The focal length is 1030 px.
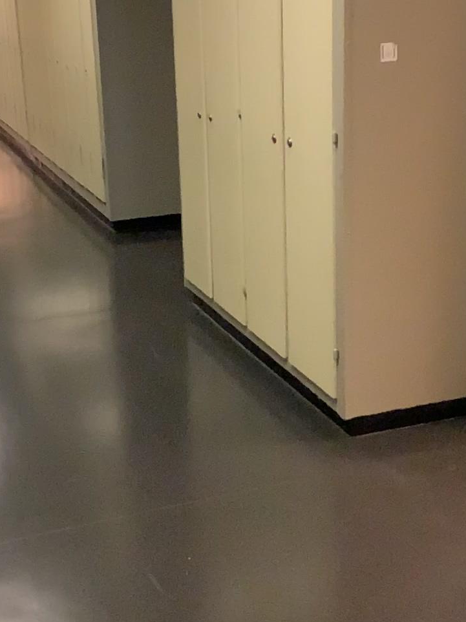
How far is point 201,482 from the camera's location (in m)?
3.06

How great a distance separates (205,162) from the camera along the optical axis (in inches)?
166

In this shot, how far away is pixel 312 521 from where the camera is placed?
2821mm

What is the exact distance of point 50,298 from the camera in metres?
4.84

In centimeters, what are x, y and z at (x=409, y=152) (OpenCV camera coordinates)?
(54, -48, 310)

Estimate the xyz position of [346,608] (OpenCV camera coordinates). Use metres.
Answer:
(0.26, 0.69, 2.43)

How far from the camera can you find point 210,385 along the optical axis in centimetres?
379

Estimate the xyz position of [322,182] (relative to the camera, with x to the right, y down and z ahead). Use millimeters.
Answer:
(278, -401, 3186)

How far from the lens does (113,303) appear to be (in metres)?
4.75

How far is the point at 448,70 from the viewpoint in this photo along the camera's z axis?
10.1 feet

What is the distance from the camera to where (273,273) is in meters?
3.64

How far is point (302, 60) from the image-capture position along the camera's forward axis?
3.17 metres

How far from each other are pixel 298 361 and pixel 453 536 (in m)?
0.99
